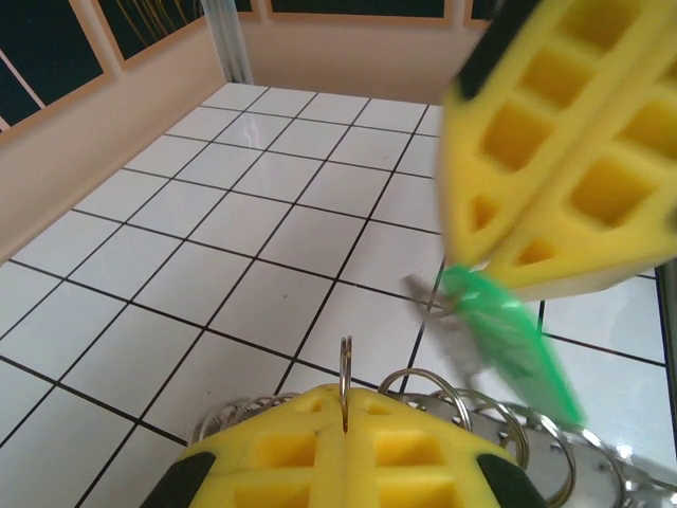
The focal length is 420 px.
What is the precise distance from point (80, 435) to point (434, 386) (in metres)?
0.30

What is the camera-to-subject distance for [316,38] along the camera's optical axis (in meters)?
0.75

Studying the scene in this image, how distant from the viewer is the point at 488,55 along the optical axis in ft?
0.25

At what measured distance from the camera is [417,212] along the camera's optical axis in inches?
19.81

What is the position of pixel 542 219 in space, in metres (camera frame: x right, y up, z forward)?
(0.037, 0.007, 0.074)

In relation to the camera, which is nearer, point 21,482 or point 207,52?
point 21,482

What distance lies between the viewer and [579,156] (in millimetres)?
72

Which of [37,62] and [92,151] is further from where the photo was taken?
[92,151]

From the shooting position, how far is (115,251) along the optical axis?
506 mm

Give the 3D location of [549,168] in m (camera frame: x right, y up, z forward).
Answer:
(0.037, 0.015, 0.073)

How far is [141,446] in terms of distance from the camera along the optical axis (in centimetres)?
34.0

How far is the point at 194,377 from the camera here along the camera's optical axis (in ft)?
1.24

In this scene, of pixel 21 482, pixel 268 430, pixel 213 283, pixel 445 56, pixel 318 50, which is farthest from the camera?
pixel 318 50

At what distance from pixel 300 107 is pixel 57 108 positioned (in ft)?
1.17

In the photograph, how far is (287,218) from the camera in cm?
51.8

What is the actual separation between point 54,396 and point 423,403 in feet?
1.08

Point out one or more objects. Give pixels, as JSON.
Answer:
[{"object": "keyring", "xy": [465, 407]}]

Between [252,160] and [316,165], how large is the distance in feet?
0.33
